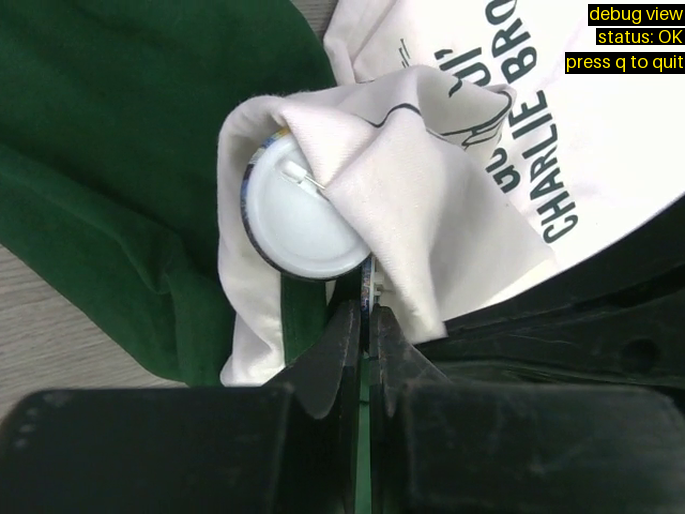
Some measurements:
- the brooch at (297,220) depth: 0.123 m
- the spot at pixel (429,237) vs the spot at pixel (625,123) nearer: The spot at pixel (429,237)
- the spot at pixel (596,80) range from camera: 0.298 m
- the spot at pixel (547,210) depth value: 0.302 m
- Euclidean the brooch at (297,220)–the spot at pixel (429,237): 0.041 m
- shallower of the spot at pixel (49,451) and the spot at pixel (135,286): The spot at pixel (49,451)
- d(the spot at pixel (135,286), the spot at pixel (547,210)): 0.252 m
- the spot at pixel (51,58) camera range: 0.194 m
